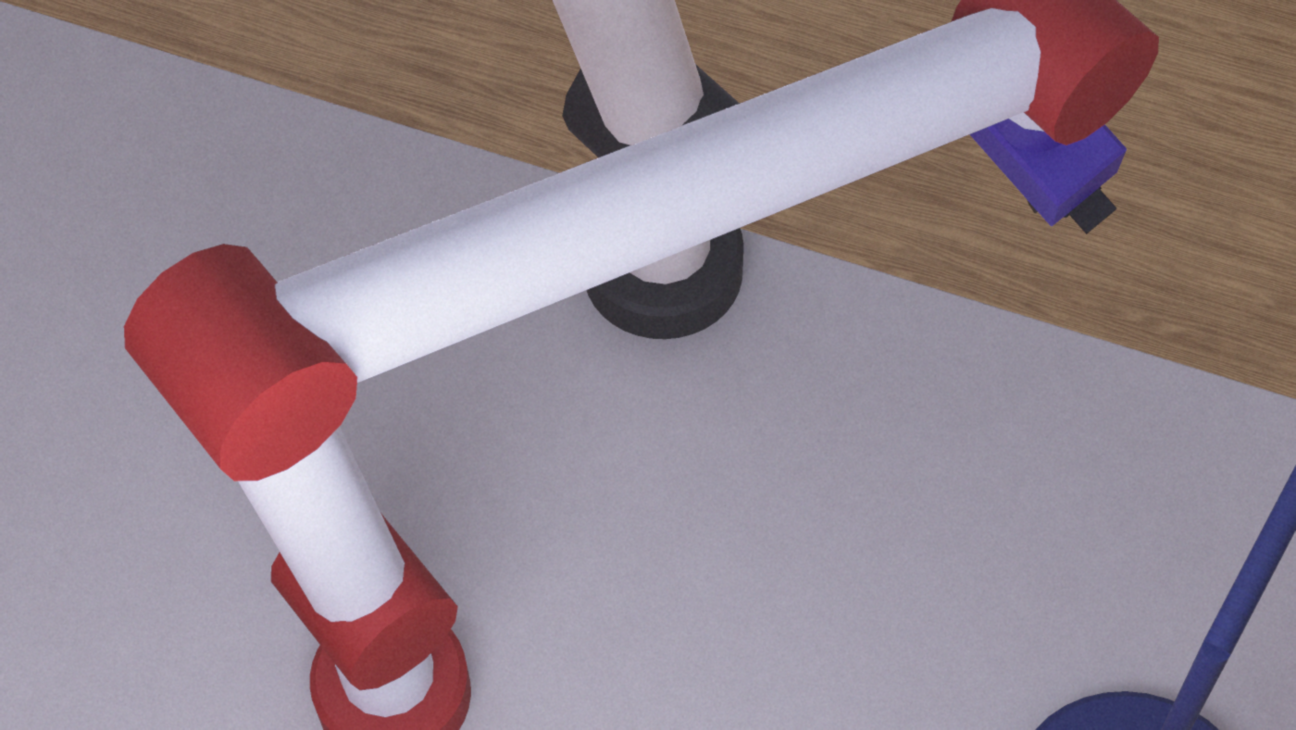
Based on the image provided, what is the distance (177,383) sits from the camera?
906 millimetres

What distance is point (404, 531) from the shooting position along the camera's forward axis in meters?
1.335

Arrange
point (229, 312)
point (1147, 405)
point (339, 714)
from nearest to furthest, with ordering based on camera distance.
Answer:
point (229, 312) → point (339, 714) → point (1147, 405)

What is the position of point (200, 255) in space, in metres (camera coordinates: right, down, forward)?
(-0.181, -0.044, 0.919)

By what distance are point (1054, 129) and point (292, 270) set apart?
1.852 ft

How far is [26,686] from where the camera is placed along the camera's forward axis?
4.228 feet

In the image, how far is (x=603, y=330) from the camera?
1402mm

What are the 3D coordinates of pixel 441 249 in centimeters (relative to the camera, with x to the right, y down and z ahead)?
(-8.6, -4.8, 93.8)

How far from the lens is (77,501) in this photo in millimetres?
1348

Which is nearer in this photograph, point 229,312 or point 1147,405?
point 229,312

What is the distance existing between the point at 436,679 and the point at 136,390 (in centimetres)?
28.6

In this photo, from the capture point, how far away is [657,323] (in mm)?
1378

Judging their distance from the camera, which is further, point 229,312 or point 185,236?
point 185,236

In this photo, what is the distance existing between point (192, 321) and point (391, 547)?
236 mm

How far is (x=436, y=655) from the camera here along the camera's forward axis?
1257 mm

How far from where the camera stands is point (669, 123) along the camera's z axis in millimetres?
1230

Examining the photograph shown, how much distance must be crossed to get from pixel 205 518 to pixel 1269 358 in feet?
4.050

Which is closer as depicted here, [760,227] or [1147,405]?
[1147,405]

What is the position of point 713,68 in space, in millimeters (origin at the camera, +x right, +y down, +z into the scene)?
(69, -314, 2401)

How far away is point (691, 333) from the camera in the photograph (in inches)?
54.86

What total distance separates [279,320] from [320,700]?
0.395 metres

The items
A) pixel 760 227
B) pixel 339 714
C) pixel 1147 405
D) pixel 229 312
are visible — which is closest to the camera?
pixel 229 312

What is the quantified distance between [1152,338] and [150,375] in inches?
58.19
